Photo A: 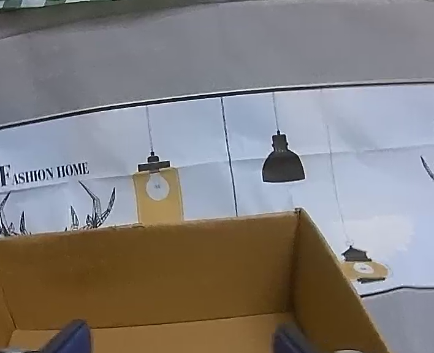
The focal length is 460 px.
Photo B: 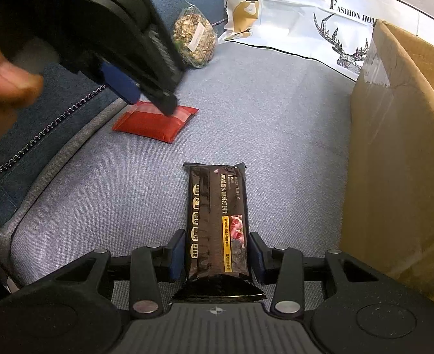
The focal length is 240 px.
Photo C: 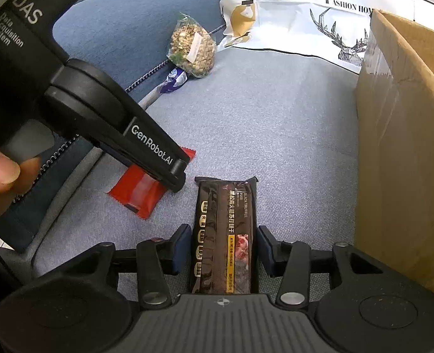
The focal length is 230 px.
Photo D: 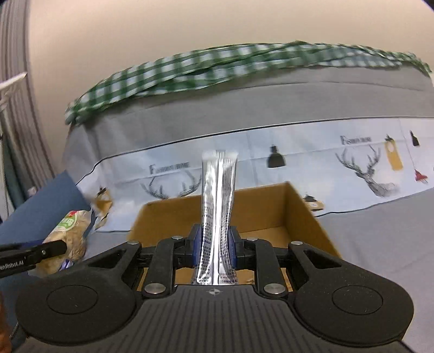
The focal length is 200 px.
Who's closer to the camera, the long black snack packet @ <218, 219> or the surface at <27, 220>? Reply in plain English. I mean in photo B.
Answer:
The long black snack packet @ <218, 219>.
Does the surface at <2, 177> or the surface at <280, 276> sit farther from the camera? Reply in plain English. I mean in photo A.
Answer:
The surface at <2, 177>, I'd say.
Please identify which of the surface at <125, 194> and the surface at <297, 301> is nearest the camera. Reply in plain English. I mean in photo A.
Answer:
The surface at <297, 301> is nearer the lens.
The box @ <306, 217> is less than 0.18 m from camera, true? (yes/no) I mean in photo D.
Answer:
No.
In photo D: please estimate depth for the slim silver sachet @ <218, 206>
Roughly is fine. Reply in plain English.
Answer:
Depth: 0.15 m.
